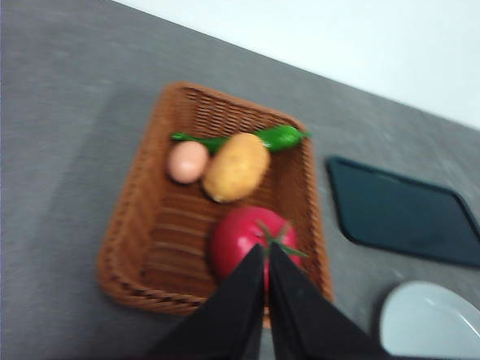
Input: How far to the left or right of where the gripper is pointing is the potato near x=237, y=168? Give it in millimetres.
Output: The off-center distance of the potato near x=237, y=168 from the gripper centerline is 31 mm left.
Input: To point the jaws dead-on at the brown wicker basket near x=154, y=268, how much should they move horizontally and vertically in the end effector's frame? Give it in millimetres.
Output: The alignment correction needed for the brown wicker basket near x=154, y=268 in gripper coordinates is 103 mm left and 137 mm down.
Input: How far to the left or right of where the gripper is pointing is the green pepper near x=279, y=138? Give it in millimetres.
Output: The off-center distance of the green pepper near x=279, y=138 from the gripper centerline is 15 mm right.
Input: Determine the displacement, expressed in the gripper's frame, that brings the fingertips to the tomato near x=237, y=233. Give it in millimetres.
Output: The TCP reaches the tomato near x=237, y=233 after a tool-frame translation of 26 mm left, 96 mm down and 173 mm forward.
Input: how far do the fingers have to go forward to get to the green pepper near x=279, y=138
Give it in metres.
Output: Along the gripper's pointing direction, the green pepper near x=279, y=138 lies ahead of the fingertips by 0.347 m.
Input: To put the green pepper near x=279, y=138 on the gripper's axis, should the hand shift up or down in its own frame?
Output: To aim directly at the green pepper near x=279, y=138, the end effector must shift, in its own frame, down.
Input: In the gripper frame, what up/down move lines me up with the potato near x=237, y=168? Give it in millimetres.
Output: The gripper's vertical error to the potato near x=237, y=168, expressed in its own frame, is 67 mm down.
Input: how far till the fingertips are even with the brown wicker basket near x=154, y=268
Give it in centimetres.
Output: Along the gripper's pointing direction, the brown wicker basket near x=154, y=268 lies ahead of the fingertips by 18.0 cm.
